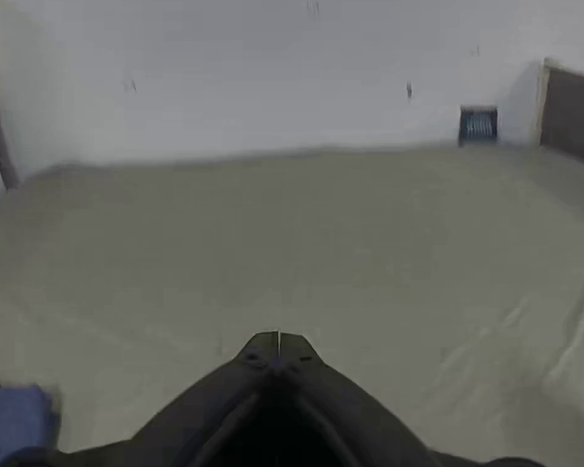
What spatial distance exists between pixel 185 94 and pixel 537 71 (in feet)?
4.509

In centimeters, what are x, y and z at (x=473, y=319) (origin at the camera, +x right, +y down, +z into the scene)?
(27.4, 13.7, 48.4)

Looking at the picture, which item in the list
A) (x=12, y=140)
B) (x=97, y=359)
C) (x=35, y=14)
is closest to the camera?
(x=97, y=359)

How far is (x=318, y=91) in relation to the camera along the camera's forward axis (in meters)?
1.101

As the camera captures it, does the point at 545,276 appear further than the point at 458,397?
Yes

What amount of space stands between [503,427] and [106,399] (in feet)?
1.605

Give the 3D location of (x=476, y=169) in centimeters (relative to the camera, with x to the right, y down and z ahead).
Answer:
(55.8, -17.9, 95.1)

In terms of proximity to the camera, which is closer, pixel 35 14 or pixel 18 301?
pixel 18 301

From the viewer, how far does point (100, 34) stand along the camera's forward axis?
0.932 m

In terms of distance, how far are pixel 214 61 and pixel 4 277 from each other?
0.877m

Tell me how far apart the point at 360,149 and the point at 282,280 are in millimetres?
756

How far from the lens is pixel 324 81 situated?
1086 millimetres

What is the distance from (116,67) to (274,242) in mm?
861

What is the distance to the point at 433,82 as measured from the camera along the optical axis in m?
1.108

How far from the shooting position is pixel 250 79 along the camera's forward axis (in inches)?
41.87

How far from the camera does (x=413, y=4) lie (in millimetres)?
961

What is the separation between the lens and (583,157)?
0.912 meters

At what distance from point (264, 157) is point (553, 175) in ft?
3.095

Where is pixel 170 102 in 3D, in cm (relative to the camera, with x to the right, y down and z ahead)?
(-41.3, -43.8, 107.9)

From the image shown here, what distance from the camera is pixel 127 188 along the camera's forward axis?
3.040ft

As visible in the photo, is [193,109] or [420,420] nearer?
[420,420]

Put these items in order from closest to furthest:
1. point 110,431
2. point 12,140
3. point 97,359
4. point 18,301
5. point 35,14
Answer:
point 110,431 < point 97,359 < point 18,301 < point 35,14 < point 12,140

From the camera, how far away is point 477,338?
45.2cm
